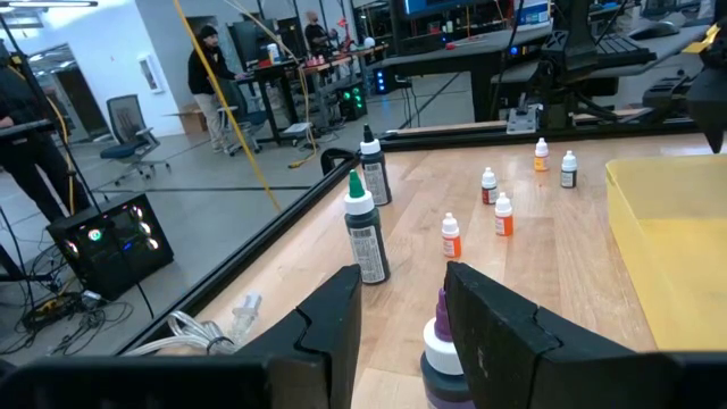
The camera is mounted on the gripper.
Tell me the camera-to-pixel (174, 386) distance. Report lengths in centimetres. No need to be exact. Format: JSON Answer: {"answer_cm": 4}
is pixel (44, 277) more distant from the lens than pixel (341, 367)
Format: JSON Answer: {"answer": true}
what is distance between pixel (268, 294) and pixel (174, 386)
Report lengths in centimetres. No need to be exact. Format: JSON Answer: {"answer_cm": 39}
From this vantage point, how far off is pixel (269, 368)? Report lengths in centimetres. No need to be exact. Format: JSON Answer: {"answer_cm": 4}
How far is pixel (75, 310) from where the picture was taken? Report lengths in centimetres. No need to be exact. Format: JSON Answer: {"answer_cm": 205}
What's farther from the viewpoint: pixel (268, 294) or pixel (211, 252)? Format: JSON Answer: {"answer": "pixel (211, 252)"}
